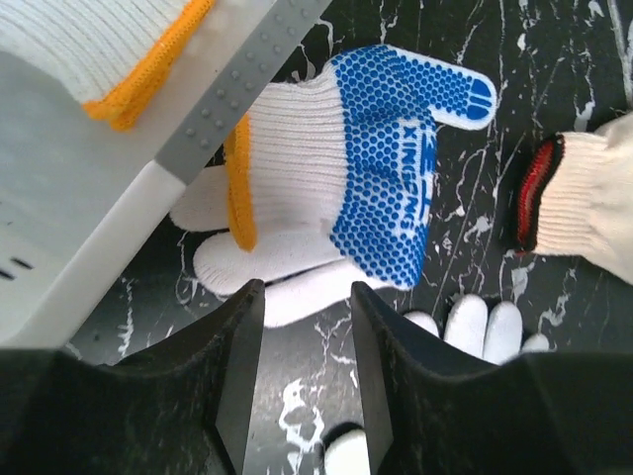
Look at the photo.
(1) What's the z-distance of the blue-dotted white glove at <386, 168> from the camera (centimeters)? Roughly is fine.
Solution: 18 cm.
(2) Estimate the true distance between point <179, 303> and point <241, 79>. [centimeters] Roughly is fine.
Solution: 12 cm.
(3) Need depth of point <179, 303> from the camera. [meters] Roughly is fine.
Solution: 0.18 m.
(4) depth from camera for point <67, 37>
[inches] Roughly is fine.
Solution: 6 in.
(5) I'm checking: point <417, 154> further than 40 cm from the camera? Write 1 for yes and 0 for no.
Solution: 0
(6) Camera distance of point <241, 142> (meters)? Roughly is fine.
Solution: 0.16 m.
